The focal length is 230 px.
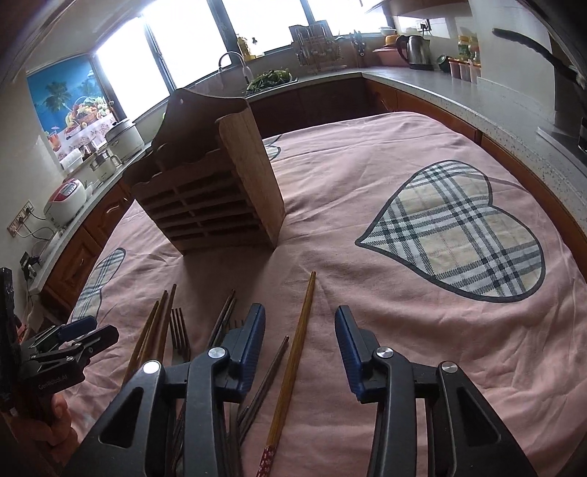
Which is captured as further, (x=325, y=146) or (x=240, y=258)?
(x=325, y=146)

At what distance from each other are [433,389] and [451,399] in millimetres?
13

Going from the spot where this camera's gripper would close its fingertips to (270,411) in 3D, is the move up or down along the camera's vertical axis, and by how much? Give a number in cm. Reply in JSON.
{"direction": "down", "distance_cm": 7.2}

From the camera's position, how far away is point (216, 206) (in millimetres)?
201

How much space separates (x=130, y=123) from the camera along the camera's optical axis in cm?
112.5

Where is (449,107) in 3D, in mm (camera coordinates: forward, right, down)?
(319, 317, -302)

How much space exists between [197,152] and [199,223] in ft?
0.245

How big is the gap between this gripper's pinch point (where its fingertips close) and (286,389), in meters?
0.058

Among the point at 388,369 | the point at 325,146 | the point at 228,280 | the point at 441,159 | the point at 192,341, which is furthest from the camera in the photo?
the point at 325,146

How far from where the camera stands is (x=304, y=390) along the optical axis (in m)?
0.131

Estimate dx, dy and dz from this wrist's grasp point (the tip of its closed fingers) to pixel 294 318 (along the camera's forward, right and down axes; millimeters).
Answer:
(44, -4, 16)

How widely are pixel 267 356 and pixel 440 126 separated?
1.538ft

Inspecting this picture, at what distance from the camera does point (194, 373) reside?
0.065 metres

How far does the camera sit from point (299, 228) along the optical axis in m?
0.242

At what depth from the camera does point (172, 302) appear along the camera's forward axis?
8.62 inches

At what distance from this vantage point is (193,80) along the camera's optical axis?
1398 mm

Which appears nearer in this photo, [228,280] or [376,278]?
[376,278]

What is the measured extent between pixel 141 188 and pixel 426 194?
0.311m

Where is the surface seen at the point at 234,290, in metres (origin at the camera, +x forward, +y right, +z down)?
(0.207, -0.061, 0.036)

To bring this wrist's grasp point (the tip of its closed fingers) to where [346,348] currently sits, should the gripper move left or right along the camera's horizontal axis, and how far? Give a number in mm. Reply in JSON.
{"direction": "right", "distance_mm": 20}

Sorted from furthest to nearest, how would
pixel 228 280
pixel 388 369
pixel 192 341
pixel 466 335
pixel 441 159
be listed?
pixel 441 159 → pixel 228 280 → pixel 192 341 → pixel 466 335 → pixel 388 369

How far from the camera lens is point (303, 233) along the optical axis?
23.6 centimetres

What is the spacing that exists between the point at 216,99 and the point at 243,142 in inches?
2.51

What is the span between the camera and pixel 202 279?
231 mm

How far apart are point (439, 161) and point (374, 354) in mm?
287

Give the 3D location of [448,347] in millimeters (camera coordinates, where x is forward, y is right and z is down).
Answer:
(119, 102, 65)
